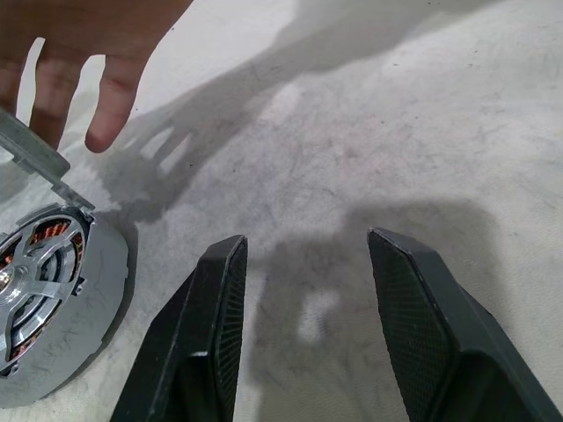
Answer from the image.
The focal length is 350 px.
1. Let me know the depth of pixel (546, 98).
I'd estimate 14.0 centimetres.
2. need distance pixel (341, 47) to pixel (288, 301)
Just about 16.7 centimetres.
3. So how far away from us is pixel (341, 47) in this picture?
Its depth is about 21.7 centimetres.
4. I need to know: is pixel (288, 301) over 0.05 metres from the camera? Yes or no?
yes
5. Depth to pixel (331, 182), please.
15.8 centimetres, roughly.
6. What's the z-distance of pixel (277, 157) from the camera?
It's roughly 18.1 centimetres from the lens.
